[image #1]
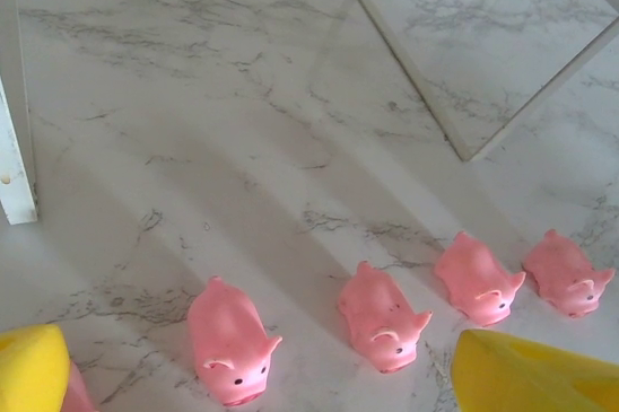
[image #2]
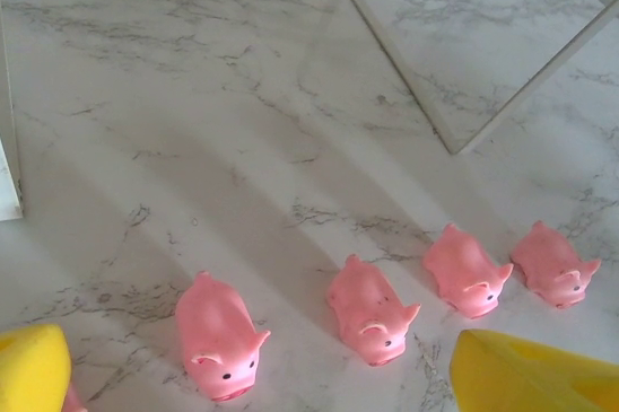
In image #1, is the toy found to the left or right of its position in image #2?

left

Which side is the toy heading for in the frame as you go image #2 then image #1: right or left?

left

